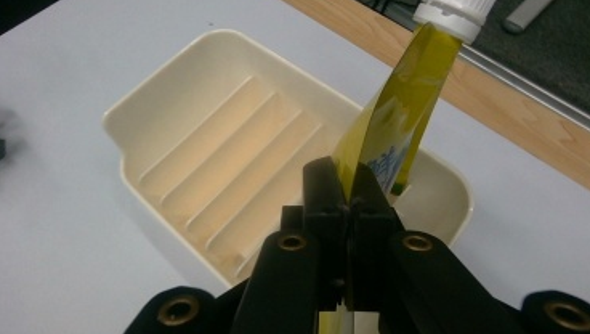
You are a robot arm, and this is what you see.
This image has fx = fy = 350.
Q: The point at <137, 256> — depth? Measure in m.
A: Its depth is about 0.296 meters.
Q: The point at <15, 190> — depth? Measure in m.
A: Its depth is about 0.331 meters.
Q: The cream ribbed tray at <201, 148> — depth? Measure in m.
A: Its depth is about 0.282 meters.
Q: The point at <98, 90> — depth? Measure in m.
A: Its depth is about 0.381 meters.
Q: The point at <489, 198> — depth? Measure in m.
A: Its depth is about 0.305 meters.
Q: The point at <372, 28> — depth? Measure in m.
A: Its depth is about 0.427 meters.
